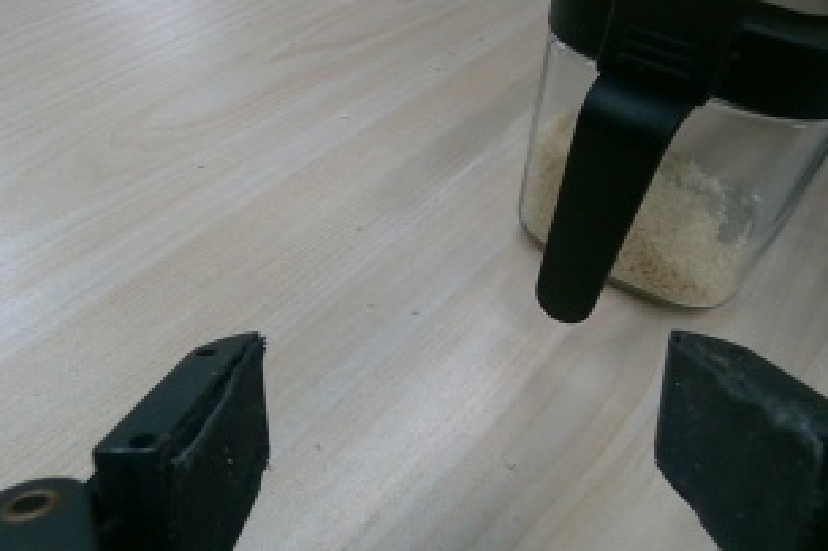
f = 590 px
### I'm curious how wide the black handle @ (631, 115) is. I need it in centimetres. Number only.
1.7

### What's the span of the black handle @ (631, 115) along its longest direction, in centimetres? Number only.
5.5

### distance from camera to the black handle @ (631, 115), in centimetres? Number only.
11.5

